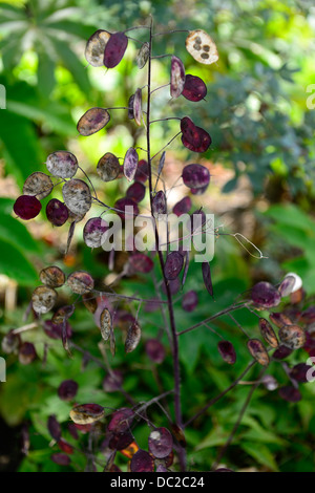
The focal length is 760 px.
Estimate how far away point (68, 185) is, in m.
0.782
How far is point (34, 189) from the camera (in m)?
0.806
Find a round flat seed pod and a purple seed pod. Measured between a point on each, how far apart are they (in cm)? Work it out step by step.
Round flat seed pod: at (97, 47), depth ≈ 77.3 cm
Purple seed pod: at (176, 77), depth ≈ 74.7 cm
Difference in the image plane ≈ 8.8 cm
Depth difference = 77.3 − 74.7 = 2.6 cm
Distance = √(difference in the image plane² + depth difference²) = √(8.8² + 2.6²) = 9.2 cm
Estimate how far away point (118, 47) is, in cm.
76.2
